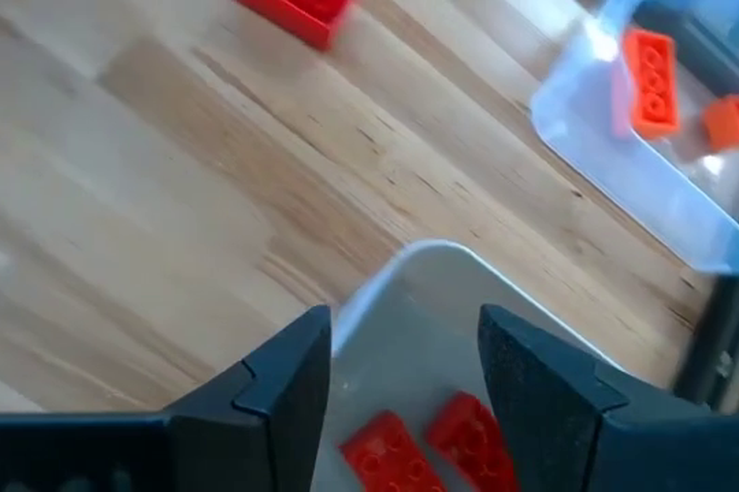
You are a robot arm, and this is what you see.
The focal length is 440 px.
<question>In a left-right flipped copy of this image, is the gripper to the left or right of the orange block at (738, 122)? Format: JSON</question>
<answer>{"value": "right"}</answer>
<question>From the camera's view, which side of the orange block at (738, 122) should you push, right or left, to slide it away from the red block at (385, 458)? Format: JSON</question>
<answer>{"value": "left"}</answer>
